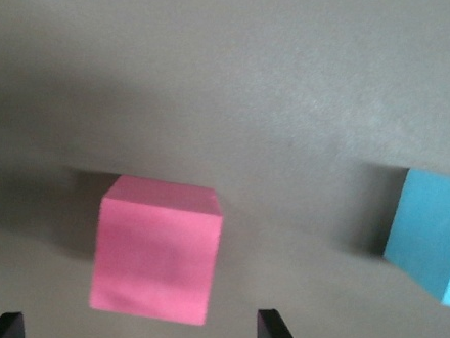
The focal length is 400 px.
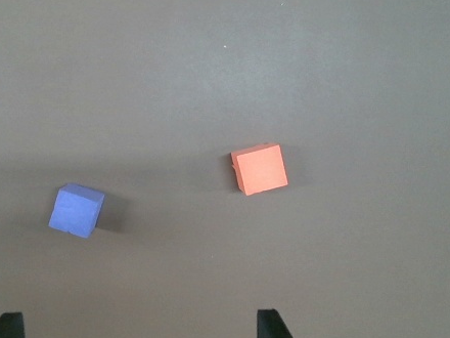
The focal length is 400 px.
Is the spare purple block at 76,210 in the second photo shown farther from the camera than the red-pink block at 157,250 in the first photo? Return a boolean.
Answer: true
